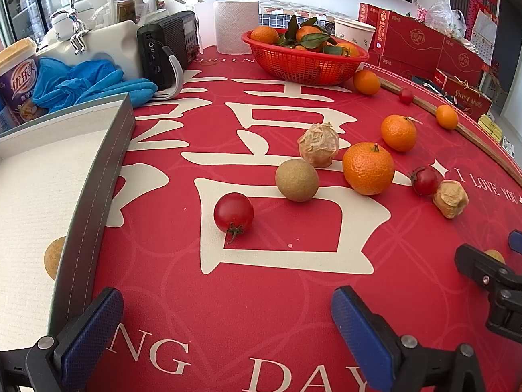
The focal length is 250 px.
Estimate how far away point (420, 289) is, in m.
0.105
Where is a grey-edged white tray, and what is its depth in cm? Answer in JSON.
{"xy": [93, 202], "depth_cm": 12.9}
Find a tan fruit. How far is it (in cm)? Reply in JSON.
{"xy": [54, 258], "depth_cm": 10.4}
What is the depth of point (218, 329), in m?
0.106
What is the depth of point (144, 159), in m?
0.183
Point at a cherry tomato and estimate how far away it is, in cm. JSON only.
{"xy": [233, 212], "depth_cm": 12.4}
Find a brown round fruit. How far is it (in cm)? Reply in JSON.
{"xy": [296, 180], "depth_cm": 13.3}
